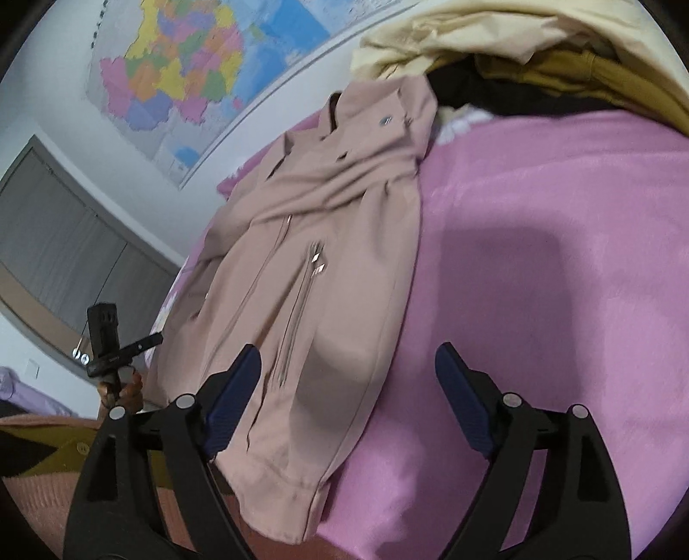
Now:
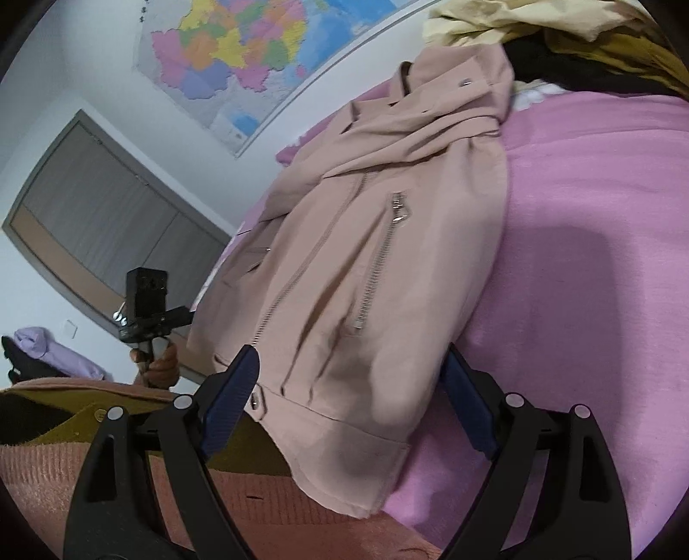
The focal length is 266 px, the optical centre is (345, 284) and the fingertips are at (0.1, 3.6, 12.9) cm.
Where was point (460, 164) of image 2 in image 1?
[374, 214]
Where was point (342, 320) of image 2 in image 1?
[268, 374]
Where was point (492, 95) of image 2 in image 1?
[410, 135]
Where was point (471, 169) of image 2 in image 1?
[384, 218]
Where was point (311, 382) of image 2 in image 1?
[247, 431]
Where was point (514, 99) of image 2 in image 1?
[438, 132]
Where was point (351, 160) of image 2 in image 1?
[276, 206]
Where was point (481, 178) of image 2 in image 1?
[393, 228]
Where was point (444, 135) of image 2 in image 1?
[361, 180]
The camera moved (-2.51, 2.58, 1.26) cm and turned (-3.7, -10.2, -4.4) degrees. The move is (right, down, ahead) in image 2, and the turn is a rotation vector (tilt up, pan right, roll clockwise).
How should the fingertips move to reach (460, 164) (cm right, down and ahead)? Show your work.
Same point in image 1: (374, 214)
Lens distortion: too large to triangulate
Depth by eye ≈ 15.3 cm
Right of the camera ≈ 7.7 cm
Down from the camera ≈ -8.0 cm
From the fingertips = (right, down, depth) - fingertips = (7.7, -8.0, 15.3) - (0.1, 3.6, 12.9) = (7.6, -11.6, 2.4) cm
If I closed now, would that point be between the fingertips? no
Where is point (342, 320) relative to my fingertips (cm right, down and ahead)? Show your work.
Same point in image 1: (268, 374)
Lens distortion: too large to triangulate
Depth by eye ≈ 16.1 cm
Right of the camera = (x - centre x) × depth / focal length = (342 - 345) × 16.1 / 266 = -0.2 cm
Down from the camera = (y - centre y) × depth / focal length = (320 - 284) × 16.1 / 266 = 2.2 cm
From the fingertips = (right, down, depth) - fingertips = (-0.2, 2.2, 16.1) - (0.1, 3.6, 12.9) = (-0.3, -1.4, 3.2) cm
If I closed now, would that point be between the fingertips? no
